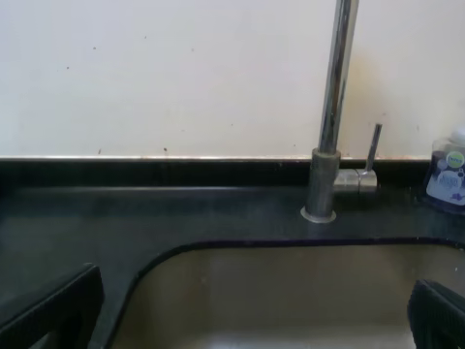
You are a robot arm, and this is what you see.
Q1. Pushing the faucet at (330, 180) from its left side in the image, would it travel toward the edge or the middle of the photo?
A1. The edge.

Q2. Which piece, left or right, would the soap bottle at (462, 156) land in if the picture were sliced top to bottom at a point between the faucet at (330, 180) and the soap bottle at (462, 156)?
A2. Right.

